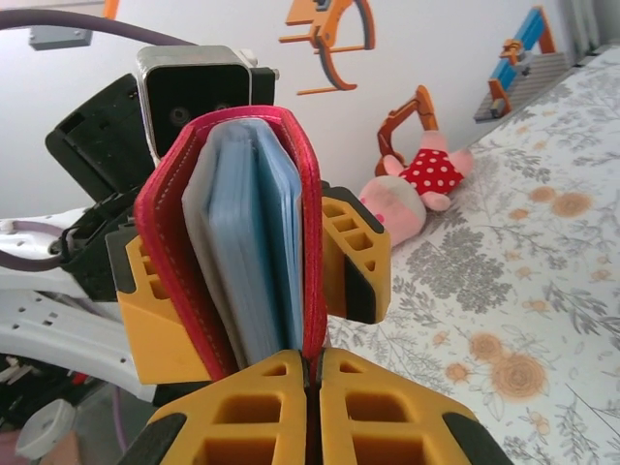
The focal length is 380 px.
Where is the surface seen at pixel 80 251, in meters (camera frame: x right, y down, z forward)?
(-0.154, 0.013, 0.254)

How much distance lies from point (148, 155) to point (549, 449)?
0.366 metres

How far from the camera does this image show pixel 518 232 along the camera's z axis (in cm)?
46.0

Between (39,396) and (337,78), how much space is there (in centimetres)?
93.3

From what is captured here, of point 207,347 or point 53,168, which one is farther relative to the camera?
point 53,168

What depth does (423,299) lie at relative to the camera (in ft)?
1.556

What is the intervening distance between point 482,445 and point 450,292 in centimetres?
42.9

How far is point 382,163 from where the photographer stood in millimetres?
717

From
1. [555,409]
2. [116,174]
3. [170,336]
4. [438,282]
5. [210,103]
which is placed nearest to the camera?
[170,336]

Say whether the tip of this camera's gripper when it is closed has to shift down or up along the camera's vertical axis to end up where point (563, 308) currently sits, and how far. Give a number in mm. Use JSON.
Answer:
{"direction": "down", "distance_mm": 40}

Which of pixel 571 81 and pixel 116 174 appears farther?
pixel 571 81

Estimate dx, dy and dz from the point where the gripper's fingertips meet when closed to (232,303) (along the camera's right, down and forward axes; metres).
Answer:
(-0.020, -0.016, 0.002)

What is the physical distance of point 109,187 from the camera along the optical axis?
0.244m

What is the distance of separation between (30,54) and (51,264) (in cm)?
43.7

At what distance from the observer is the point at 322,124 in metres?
0.662

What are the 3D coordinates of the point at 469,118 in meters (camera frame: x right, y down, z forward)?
(0.297, -0.212, 0.712)

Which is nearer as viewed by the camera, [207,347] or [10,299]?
[207,347]

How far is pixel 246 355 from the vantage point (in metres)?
0.104

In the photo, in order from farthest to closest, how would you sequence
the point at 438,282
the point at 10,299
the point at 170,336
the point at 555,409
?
1. the point at 438,282
2. the point at 10,299
3. the point at 555,409
4. the point at 170,336

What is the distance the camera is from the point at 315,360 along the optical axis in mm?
84

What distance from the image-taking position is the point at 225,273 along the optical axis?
0.091 metres

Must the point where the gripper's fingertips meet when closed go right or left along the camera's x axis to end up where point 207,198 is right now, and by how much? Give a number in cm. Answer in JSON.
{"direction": "left", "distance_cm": 2.5}

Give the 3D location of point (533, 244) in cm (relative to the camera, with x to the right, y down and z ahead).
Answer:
(25.6, 1.5, 43.6)

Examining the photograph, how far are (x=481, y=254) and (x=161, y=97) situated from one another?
0.427m

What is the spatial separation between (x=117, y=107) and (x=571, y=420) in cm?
39.8

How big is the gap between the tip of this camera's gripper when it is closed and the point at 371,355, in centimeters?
39.2

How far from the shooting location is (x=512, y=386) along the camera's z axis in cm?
34.5
